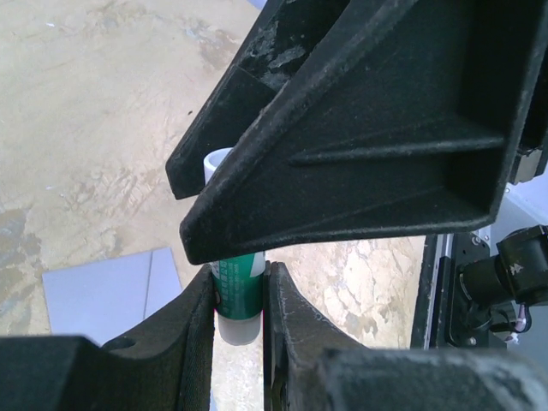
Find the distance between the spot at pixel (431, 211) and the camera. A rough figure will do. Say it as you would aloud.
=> Four inches.
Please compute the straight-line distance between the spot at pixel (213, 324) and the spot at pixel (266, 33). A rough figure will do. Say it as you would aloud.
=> Three inches.
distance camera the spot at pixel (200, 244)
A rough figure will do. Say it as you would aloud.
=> Four inches.
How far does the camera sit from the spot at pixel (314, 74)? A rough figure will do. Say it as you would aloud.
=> Three inches.
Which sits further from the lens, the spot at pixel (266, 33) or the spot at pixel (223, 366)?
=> The spot at pixel (266, 33).
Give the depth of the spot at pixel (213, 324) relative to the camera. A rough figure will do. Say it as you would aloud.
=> Three inches.
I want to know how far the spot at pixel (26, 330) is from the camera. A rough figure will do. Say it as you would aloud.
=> Eleven inches.
